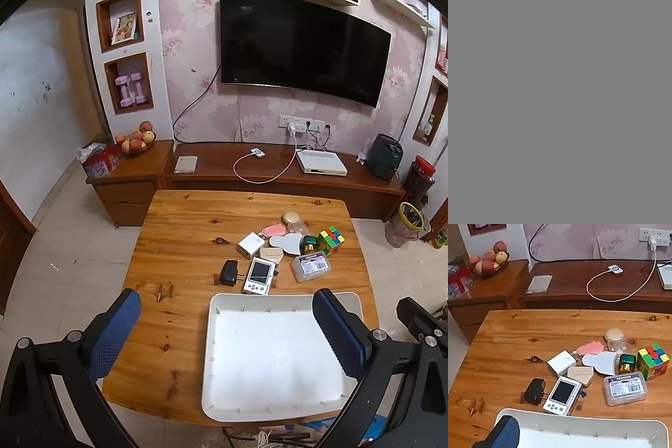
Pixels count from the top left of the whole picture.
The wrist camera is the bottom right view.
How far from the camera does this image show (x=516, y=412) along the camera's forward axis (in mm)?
398

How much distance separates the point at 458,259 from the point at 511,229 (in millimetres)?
357

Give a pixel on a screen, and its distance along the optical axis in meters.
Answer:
(562, 395), 0.460 meters

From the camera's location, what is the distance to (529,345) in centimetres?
60.7

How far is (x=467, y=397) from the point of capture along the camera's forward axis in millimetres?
526

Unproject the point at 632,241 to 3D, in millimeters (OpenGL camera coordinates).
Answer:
(427, 599, -1266)

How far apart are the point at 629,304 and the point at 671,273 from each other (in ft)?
1.040

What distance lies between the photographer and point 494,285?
1.206 metres

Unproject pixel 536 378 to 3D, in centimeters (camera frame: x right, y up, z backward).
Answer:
(-5.6, -9.6, -50.8)

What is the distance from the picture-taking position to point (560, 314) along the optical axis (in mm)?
671

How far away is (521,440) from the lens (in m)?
0.426

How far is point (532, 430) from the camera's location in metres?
0.436

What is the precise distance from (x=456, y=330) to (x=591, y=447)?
166.3cm

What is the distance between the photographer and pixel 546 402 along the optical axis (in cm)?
45.5

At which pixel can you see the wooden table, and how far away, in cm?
(511,345), 61.8 cm

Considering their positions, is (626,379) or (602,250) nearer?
(626,379)

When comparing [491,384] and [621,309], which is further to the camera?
[621,309]

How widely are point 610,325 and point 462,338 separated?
1.401 metres

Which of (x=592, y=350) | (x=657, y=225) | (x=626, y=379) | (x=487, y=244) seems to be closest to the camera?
(x=626, y=379)
